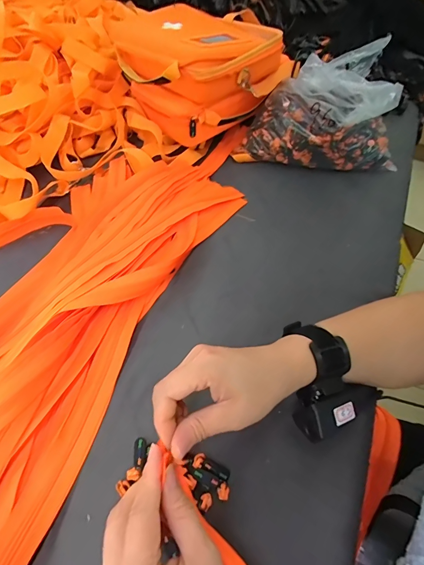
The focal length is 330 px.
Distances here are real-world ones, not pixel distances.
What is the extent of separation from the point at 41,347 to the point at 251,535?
27.0cm

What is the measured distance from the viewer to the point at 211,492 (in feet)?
0.97

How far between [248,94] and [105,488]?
0.56 meters

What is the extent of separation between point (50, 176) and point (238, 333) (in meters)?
0.41

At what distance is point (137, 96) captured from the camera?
58.9cm

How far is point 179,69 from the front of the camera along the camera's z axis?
46.9cm

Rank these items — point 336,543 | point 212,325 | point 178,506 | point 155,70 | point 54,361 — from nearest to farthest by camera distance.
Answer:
point 178,506 < point 336,543 < point 54,361 < point 212,325 < point 155,70

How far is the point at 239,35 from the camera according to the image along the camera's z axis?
1.776 feet

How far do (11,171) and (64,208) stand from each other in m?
0.10

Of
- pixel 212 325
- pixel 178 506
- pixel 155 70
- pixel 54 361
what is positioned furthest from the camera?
pixel 155 70

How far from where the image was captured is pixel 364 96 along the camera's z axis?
437 millimetres

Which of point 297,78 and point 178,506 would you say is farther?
point 297,78

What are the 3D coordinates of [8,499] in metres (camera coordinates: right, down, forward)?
(-0.177, 0.189, 0.283)

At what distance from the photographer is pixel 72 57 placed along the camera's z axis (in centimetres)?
55.8

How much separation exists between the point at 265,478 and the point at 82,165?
553mm

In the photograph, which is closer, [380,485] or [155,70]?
[380,485]

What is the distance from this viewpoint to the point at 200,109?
512mm

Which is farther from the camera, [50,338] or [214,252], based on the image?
[214,252]

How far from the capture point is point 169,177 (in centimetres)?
52.1

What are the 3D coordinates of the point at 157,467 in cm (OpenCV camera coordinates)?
(-4.0, 13.4, 23.6)

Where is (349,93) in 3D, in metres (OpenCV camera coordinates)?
(0.186, -0.254, 0.441)

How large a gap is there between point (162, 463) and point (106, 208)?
0.38 m

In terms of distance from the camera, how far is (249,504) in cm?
29.3
